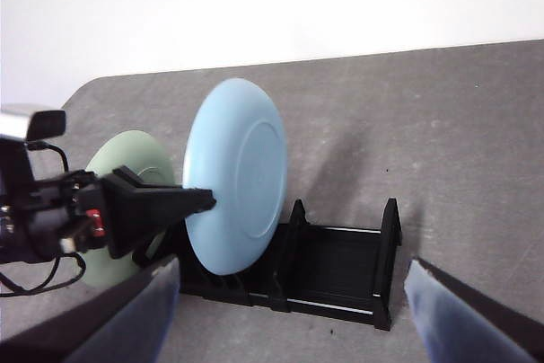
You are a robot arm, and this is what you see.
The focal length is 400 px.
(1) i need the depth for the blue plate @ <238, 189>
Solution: approx. 0.379 meters
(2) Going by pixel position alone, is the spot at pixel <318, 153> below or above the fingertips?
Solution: above
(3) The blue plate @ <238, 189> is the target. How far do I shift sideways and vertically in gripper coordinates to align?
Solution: 0.052 meters left, 0.066 meters down
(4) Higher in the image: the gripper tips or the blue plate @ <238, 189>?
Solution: the blue plate @ <238, 189>
